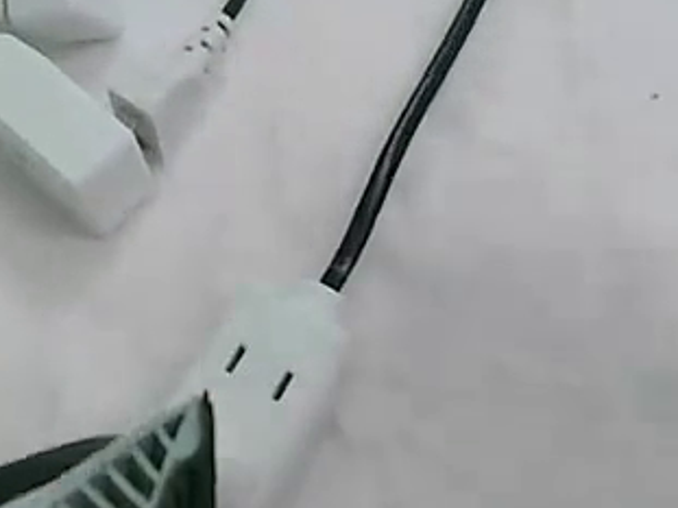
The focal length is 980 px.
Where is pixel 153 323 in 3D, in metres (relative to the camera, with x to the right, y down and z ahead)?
(-0.044, 0.017, 0.234)

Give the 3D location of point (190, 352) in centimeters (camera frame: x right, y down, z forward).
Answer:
(-3.5, 2.3, 23.0)

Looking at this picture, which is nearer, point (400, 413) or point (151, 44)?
point (400, 413)

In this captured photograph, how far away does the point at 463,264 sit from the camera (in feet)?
0.759

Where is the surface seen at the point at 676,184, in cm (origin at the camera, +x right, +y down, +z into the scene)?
(7.8, -1.6, 23.4)

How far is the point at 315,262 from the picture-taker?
0.235 meters

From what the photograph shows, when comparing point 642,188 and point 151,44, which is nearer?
point 642,188

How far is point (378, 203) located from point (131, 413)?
0.076 m

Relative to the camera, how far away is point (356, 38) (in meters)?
0.258

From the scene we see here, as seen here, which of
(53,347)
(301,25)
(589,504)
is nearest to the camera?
(589,504)

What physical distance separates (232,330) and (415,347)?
4.2cm

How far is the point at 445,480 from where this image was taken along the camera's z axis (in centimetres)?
21.4

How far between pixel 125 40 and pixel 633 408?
16.0 cm

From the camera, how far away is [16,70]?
232 mm

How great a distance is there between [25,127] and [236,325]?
6.9 centimetres

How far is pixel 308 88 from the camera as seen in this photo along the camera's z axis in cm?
25.4

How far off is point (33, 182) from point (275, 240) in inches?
2.61

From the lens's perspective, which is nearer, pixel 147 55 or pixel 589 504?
pixel 589 504

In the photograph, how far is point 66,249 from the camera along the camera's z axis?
9.59 inches

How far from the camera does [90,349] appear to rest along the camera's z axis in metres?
0.233

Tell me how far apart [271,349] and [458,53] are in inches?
3.73

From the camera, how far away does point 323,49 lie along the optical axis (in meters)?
0.258

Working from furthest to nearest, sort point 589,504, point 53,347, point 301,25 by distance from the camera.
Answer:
point 301,25 > point 53,347 > point 589,504
